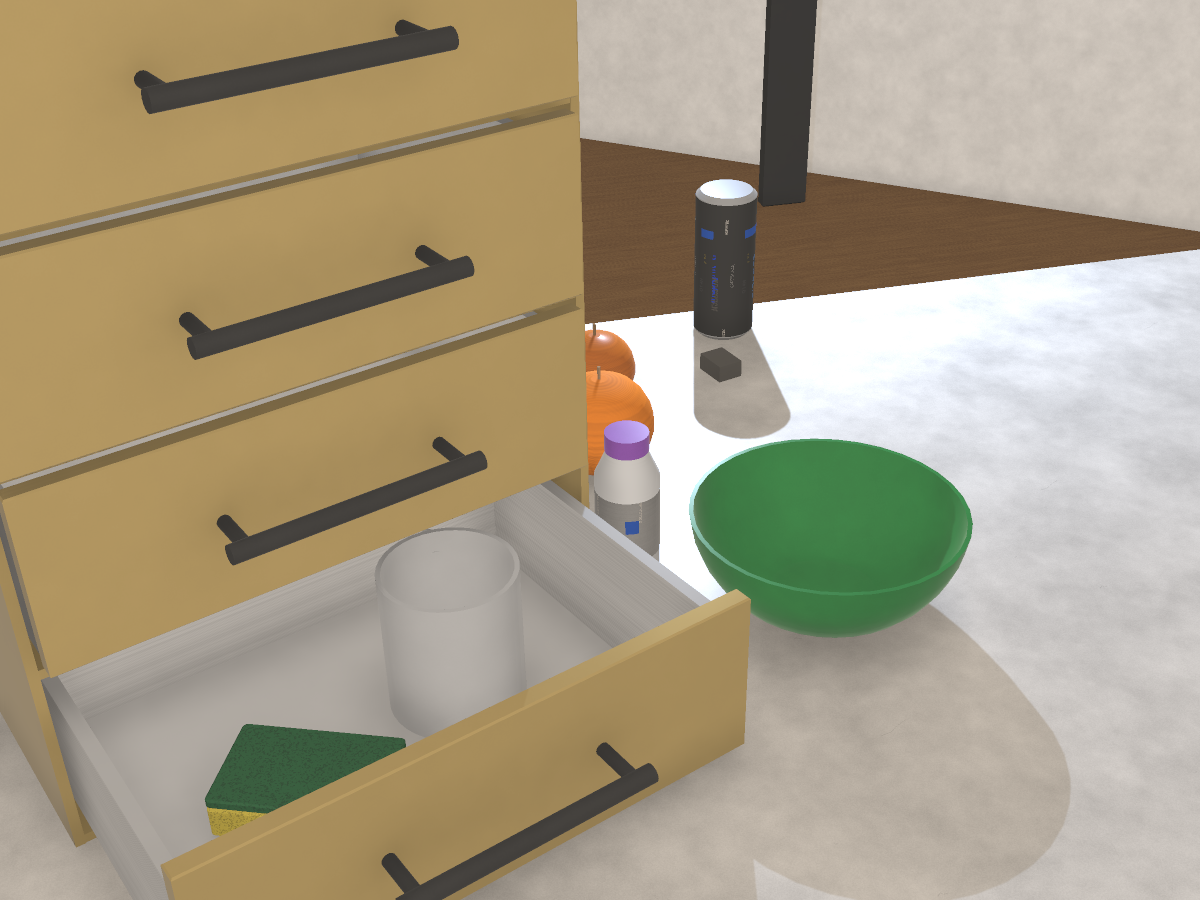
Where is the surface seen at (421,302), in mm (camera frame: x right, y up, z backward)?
(-94, 78, -764)

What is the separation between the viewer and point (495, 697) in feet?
2.759

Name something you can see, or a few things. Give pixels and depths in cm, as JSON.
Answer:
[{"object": "can", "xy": [724, 258], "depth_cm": 125.2}, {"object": "bottle", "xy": [629, 485], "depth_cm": 95.4}]

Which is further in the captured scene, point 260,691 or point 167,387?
point 260,691

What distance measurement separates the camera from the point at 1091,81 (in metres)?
3.451

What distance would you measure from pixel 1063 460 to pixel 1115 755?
1.076ft

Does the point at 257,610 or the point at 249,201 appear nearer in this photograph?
the point at 249,201

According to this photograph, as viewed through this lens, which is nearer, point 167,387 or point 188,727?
point 167,387

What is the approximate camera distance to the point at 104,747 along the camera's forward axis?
847mm

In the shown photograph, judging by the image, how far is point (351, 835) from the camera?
67.9 cm

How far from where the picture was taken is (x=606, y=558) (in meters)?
0.885

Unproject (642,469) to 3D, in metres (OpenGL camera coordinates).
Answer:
(0.028, -0.013, -0.956)

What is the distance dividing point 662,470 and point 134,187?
0.549 metres

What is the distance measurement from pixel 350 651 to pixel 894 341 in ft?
1.980

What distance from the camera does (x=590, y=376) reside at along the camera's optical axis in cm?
108.5

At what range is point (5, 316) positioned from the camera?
24.98 inches

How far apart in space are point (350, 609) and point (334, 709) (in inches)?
3.82

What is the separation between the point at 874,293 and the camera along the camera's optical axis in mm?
1375
